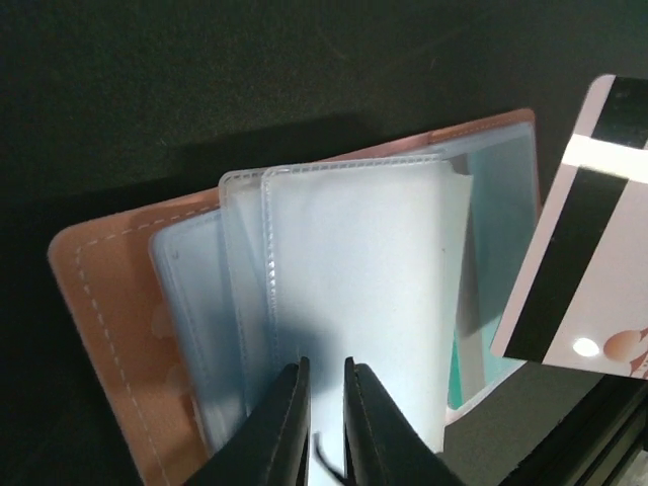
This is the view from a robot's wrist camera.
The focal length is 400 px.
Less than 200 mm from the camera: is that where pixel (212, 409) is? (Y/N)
Y
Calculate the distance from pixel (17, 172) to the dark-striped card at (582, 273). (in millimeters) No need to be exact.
About 128 mm
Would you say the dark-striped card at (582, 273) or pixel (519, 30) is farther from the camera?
Pixel (519, 30)
